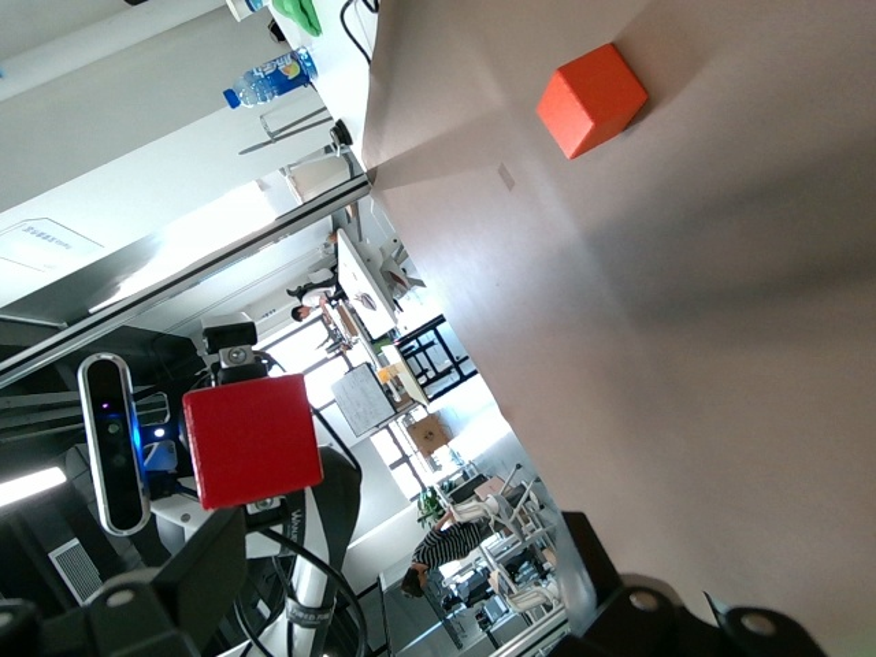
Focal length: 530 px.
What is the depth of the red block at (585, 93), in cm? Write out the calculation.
Real size ≈ 6.4 cm
Edges: (566, 64), (614, 136)
Apparent size = √((614 - 566)² + (136 - 64)²) = 87 px
Distance from the camera = focal length × real size / apparent size = 530 × 6.4 / 87 = 39.0 cm
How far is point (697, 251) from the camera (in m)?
0.402
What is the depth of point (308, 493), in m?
0.400
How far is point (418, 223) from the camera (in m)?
1.073
